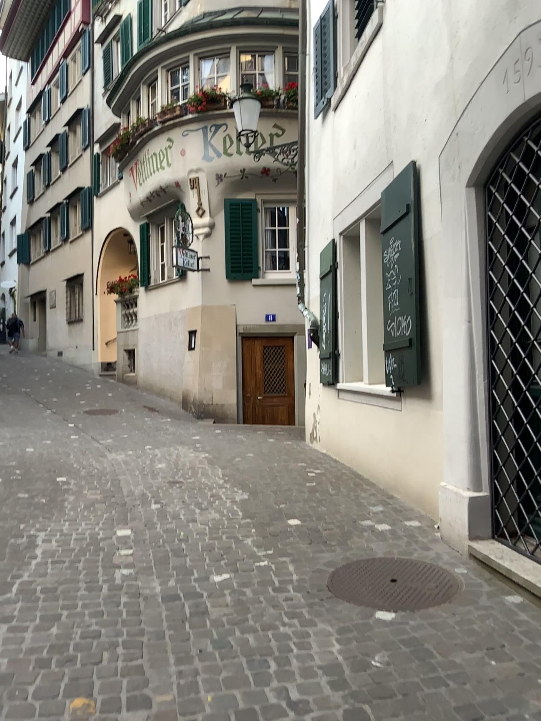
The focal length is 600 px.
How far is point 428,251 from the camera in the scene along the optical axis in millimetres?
4238

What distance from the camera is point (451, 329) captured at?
3.90 metres

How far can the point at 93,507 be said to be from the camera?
15.4 feet

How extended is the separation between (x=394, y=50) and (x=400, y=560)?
3894mm

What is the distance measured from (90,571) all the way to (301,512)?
5.62ft

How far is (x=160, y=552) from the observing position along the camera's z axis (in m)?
3.76

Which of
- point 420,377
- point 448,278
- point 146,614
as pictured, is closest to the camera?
point 146,614

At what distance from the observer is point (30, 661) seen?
8.02 feet

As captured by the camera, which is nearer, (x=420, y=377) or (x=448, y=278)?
(x=448, y=278)

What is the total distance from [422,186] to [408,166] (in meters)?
0.36

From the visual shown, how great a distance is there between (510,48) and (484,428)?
7.06 ft

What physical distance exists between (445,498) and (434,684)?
1.68 m

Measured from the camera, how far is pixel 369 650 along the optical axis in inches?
101

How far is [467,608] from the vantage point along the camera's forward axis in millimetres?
2930

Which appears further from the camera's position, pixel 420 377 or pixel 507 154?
pixel 420 377

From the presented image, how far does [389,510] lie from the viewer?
4582mm

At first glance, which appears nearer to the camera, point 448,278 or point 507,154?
point 507,154

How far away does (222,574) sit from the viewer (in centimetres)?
340

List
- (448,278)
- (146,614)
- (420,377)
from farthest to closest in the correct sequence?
(420,377), (448,278), (146,614)

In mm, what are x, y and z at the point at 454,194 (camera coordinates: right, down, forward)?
(1172, -1006, 3807)

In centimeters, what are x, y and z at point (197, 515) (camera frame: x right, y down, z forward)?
(-54, 123, 452)

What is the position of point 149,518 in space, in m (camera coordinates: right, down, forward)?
(-0.89, 1.23, 4.44)

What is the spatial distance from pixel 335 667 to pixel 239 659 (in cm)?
40
